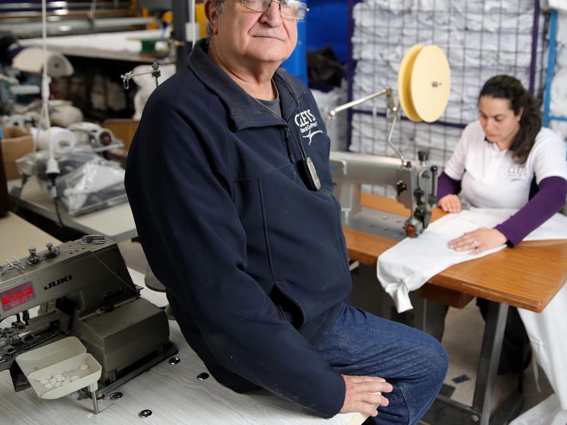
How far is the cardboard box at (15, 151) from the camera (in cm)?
274.6
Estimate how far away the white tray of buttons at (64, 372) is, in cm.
123.2
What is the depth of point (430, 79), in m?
2.107
